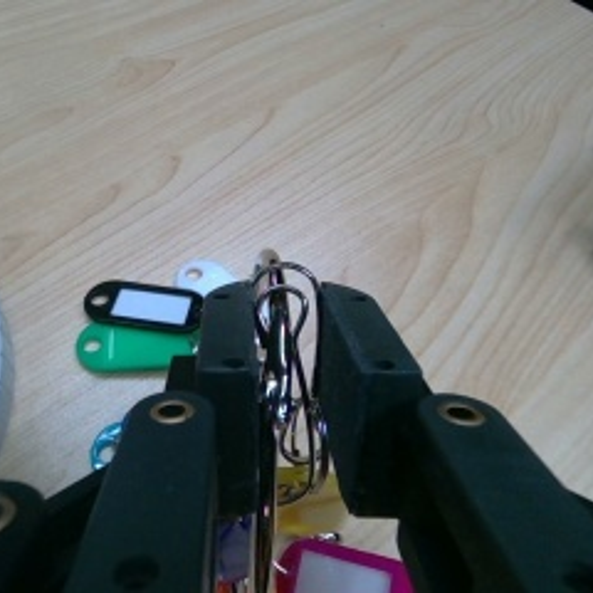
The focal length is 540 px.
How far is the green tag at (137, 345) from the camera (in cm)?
20.2
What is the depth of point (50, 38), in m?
0.29
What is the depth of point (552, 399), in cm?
20.5
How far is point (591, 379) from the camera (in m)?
0.21
